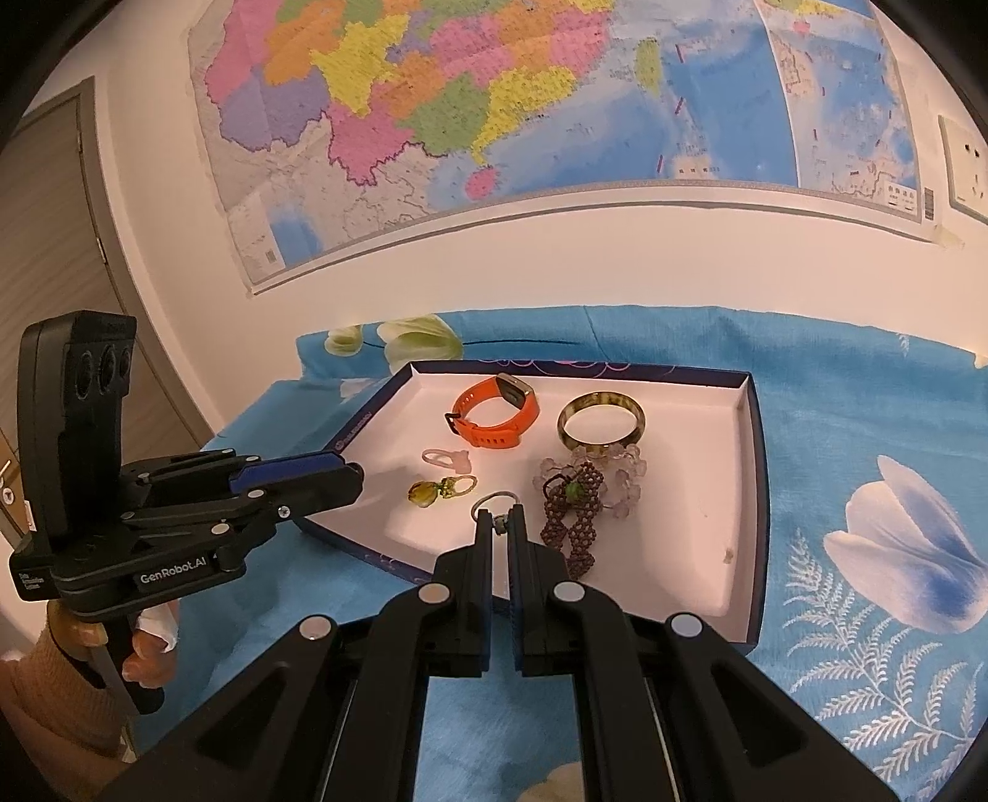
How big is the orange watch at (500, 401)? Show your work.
True size ≈ 6.2 cm
Endpoints: (471, 444), (517, 379)
Size in pixels = √((517 - 471)² + (444 - 379)²) = 80 px
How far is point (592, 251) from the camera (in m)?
0.30
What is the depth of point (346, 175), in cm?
33.9
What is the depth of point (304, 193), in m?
0.38
